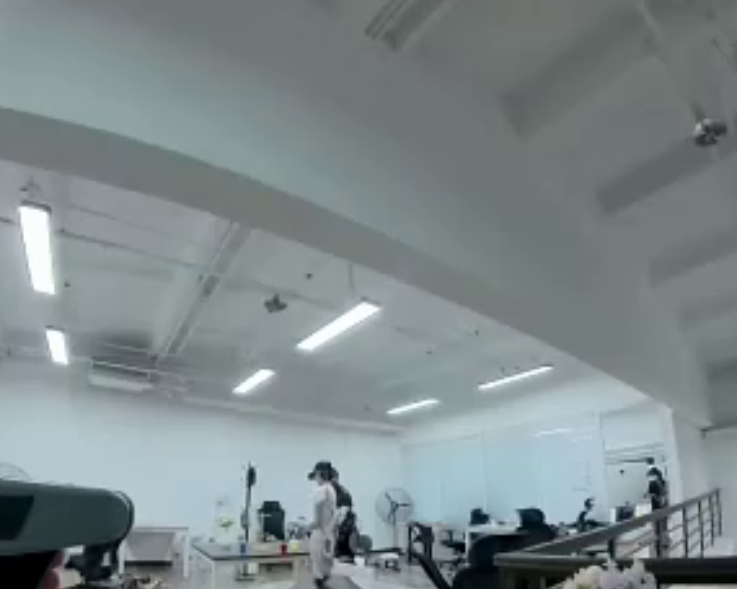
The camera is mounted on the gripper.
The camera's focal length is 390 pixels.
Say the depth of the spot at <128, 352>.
16.6 feet

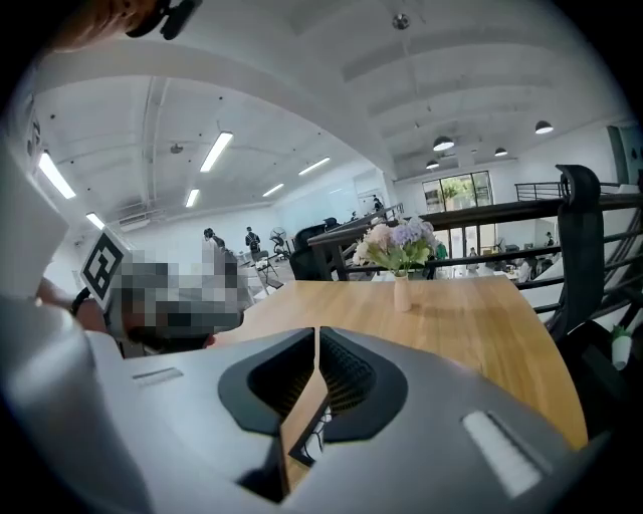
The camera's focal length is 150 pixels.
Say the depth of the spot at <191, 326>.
0.4 feet

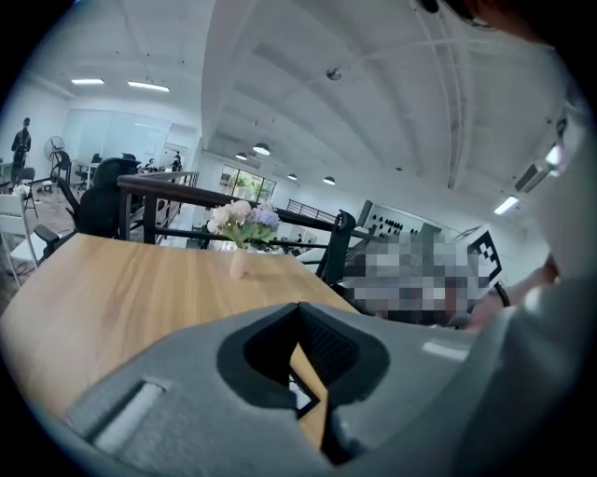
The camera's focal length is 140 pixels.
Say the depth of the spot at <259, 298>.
1.5 feet

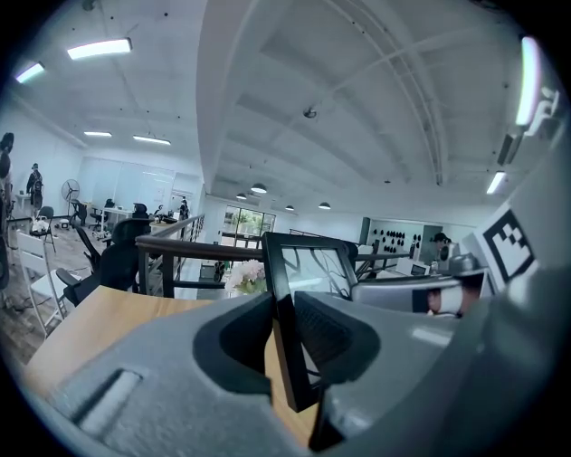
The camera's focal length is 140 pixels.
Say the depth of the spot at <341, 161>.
13.3 feet

